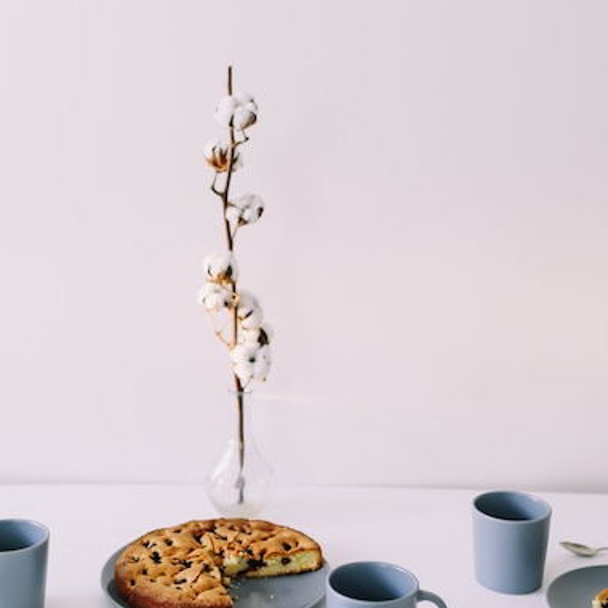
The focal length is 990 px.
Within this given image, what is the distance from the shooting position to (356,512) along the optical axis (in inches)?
56.4

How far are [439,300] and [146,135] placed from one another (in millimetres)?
515

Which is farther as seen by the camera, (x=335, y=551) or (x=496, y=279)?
(x=496, y=279)

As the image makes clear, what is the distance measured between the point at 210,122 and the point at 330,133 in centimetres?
18

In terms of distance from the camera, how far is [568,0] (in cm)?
147

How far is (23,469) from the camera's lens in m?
1.60

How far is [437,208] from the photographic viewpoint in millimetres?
1518

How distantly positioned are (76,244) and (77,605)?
610 millimetres

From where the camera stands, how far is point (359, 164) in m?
1.51

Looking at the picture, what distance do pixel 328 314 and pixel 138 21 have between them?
20.7 inches

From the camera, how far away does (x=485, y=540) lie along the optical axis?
1170 millimetres

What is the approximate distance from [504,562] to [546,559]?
125mm

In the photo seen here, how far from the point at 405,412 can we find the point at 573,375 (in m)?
0.26

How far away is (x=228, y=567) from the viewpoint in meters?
1.17

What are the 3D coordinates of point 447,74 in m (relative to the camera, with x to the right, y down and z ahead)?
(0.21, -0.34, 1.49)

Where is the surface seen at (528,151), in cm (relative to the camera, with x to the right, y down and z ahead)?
(33, -23, 150)

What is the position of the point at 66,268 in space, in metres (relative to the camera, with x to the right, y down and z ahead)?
(-0.37, -0.06, 1.54)

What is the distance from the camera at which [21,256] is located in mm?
1537

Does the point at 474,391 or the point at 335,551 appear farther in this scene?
the point at 474,391

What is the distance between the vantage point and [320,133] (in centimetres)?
150
